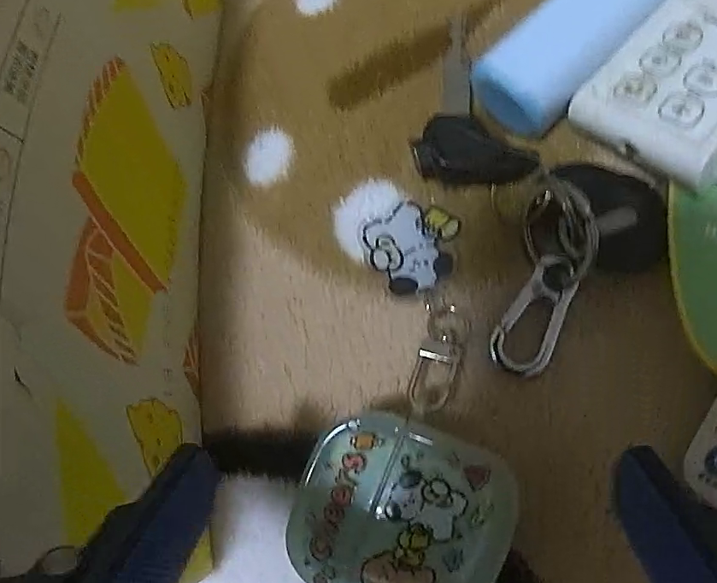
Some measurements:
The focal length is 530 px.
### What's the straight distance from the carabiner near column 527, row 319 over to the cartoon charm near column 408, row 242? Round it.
Approximately 4 cm.

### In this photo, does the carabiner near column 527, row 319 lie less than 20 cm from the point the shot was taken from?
Yes.

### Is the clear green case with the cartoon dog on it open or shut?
The case is shut.

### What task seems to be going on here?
The gripper seems to be reaching for the greenish case with a charm attached, perhaps to pick it up.

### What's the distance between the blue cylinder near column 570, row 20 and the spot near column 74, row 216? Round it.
Approximately 15 cm.

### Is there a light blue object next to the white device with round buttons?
Yes, a light blue cylinder-like object lies beside it.

